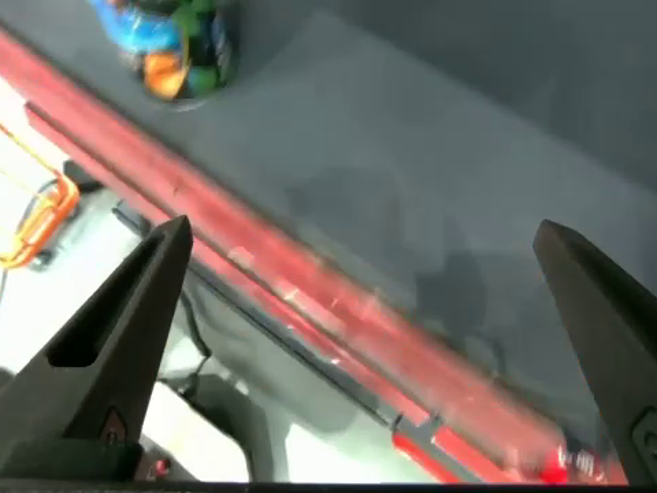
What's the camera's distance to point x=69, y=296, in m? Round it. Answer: 1.37
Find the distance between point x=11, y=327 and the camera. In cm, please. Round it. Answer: 132
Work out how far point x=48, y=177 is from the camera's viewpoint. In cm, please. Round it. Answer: 142
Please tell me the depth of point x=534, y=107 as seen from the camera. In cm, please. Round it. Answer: 29
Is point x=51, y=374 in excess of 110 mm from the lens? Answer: nope
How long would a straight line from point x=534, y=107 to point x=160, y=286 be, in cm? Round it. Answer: 28
